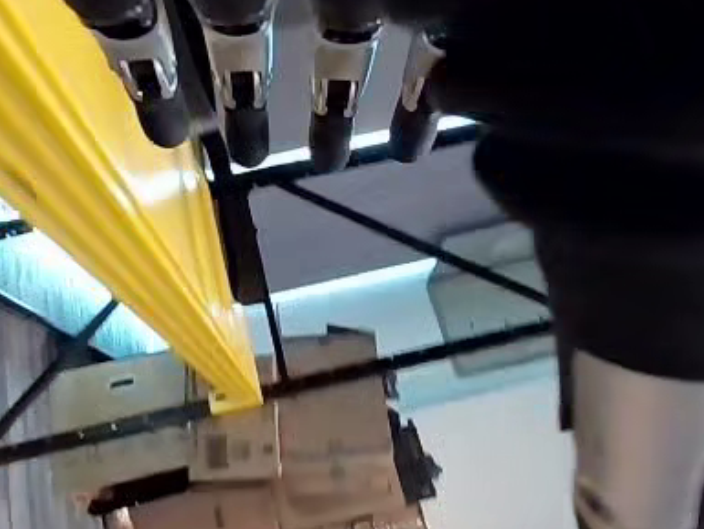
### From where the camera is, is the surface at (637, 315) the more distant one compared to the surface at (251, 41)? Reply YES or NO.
NO

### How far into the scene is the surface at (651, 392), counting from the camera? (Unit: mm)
96 millimetres

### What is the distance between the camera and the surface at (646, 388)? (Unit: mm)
96 millimetres

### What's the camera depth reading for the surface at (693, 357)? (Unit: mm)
88 millimetres

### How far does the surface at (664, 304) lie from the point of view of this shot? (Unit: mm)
85 millimetres

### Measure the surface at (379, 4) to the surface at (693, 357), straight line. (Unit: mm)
66 millimetres

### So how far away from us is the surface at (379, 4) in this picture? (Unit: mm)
78 millimetres

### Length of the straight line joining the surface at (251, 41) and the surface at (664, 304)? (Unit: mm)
100 millimetres

